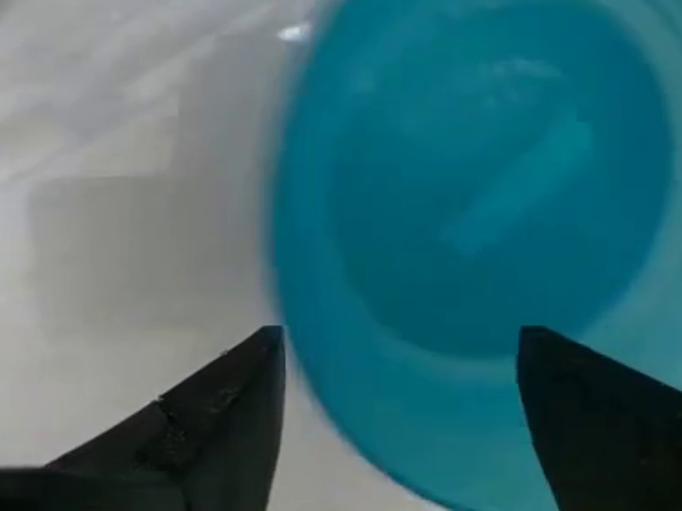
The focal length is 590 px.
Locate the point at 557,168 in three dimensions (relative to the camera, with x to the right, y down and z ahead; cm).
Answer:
(5.8, -2.4, 15.8)

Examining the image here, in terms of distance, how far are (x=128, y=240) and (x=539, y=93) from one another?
0.11m

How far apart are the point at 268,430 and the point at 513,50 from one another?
11.3 cm

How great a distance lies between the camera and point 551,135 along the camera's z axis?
0.511 ft

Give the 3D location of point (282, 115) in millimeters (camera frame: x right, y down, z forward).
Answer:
(-14, -33, 140)

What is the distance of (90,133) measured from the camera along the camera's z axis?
0.13 meters

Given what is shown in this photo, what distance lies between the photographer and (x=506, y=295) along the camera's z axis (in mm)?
163

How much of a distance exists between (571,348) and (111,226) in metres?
0.10

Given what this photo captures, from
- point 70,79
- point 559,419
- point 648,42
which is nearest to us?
point 559,419

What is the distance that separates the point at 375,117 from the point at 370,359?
64mm

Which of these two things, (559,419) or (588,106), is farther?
(588,106)

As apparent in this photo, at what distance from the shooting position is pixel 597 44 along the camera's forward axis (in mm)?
153

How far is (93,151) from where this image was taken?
0.441 feet

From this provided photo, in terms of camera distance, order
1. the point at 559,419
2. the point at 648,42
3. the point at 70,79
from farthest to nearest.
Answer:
1. the point at 648,42
2. the point at 70,79
3. the point at 559,419

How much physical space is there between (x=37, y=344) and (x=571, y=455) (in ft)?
0.40

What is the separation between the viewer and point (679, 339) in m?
0.17

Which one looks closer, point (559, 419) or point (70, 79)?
point (559, 419)

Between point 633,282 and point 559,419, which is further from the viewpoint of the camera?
point 633,282

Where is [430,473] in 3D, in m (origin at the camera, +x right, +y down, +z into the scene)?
(0.026, 0.063, 0.169)

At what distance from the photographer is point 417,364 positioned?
0.16 m

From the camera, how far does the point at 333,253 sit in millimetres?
153

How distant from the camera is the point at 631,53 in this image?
0.507 feet
